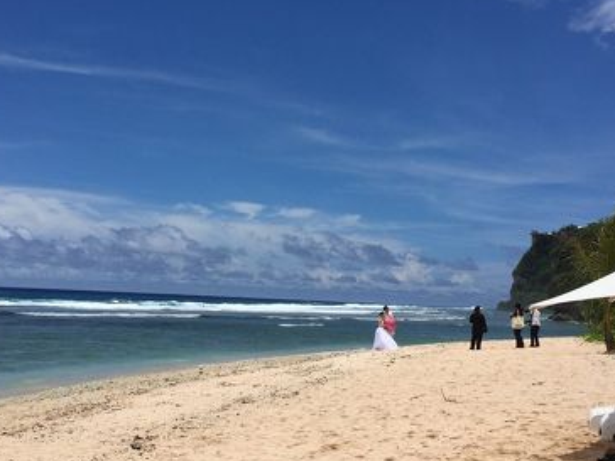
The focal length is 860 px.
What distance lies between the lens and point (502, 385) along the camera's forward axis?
13.8 meters

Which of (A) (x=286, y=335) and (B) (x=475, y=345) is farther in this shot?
(A) (x=286, y=335)

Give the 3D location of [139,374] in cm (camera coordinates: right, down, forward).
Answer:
(-423, 361, 2162)

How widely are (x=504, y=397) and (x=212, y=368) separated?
36.9 feet

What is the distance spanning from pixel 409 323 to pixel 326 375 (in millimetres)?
50785

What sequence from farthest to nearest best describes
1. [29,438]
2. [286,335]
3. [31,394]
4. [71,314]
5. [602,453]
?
[71,314], [286,335], [31,394], [29,438], [602,453]

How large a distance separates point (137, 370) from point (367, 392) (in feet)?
35.2

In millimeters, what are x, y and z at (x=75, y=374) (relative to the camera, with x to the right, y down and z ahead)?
(-5892, 3641, 21727)

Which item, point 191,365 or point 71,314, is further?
point 71,314

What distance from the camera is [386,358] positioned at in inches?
871

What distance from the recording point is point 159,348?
31.1 m

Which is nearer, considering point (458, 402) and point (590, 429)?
point (590, 429)

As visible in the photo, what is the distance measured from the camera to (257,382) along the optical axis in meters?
17.0

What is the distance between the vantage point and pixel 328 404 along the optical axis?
1248 centimetres

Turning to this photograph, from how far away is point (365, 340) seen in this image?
42491mm

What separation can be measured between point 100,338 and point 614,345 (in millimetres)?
21608

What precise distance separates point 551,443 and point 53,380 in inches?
565

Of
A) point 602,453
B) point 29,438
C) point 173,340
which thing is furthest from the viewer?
point 173,340

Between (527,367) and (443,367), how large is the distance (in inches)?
65.8

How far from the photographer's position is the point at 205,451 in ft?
30.0

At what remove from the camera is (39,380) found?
65.7 ft

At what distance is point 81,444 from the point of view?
10392mm

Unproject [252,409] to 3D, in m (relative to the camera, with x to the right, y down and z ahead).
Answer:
(-0.80, 2.59, 12.51)
